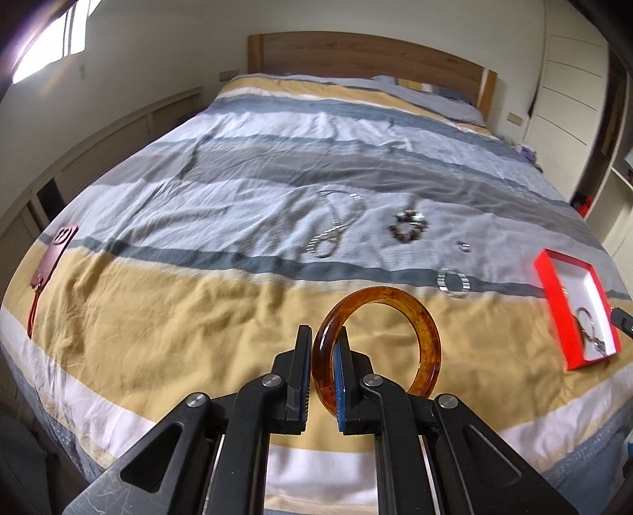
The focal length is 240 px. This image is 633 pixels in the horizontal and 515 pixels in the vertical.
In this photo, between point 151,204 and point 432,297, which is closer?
point 432,297

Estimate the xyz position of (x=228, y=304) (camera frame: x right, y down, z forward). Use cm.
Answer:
(-9.5, 3.5, 23.3)

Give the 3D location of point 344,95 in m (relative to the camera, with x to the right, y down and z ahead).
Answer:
(0.123, -0.946, 1.073)

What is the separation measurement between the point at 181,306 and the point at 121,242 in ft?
0.57

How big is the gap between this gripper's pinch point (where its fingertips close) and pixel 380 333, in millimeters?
105

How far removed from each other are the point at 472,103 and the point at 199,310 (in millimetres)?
2070

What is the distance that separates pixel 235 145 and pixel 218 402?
1.965 ft

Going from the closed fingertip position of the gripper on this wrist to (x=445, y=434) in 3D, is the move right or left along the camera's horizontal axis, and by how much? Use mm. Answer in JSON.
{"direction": "right", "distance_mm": 35}

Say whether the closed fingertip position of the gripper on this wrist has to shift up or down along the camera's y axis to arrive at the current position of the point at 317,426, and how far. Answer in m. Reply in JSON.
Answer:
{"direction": "down", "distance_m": 0.088}

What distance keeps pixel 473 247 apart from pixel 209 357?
37.5cm

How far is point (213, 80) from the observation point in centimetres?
140.1

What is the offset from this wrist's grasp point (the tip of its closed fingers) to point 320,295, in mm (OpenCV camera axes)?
(-1, -9, 120)

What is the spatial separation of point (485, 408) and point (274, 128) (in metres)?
0.78

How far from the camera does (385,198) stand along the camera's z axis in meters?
0.38

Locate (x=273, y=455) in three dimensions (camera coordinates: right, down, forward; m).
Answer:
(-0.038, 0.144, 0.147)

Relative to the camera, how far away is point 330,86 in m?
1.11

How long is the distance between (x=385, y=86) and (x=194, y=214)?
1.44 metres

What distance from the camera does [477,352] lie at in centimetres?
20.5

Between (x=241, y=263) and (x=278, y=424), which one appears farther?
(x=241, y=263)

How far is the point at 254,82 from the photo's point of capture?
1060mm

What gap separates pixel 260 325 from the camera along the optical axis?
22.4cm

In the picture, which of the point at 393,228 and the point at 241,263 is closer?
the point at 241,263

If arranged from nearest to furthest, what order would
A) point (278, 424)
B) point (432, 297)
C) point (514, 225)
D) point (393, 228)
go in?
point (278, 424)
point (432, 297)
point (393, 228)
point (514, 225)

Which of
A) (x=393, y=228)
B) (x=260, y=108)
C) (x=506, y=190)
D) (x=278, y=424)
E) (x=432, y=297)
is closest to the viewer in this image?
(x=278, y=424)

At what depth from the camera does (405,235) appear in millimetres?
320

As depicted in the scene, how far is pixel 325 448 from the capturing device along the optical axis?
153 millimetres

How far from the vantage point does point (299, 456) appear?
148 millimetres
